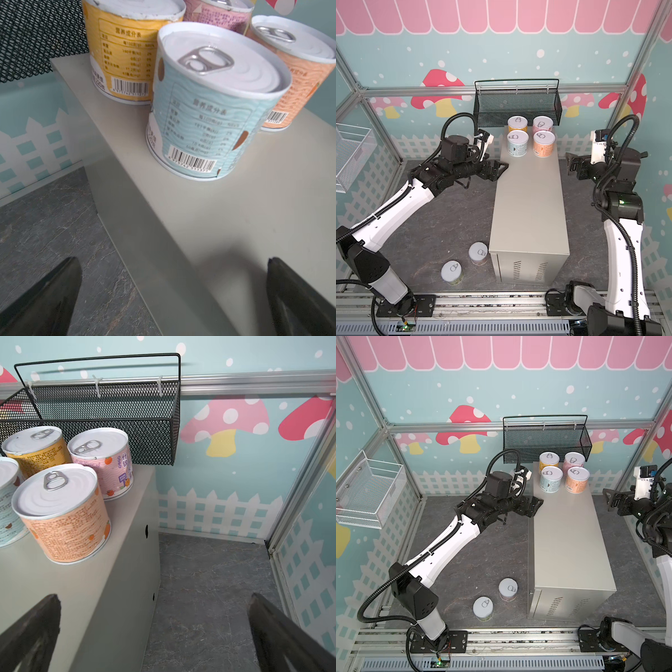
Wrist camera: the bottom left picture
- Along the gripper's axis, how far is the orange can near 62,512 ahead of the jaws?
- 7.1 cm
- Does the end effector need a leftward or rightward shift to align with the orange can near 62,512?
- left
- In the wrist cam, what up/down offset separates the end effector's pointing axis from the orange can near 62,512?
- up 0.9 cm
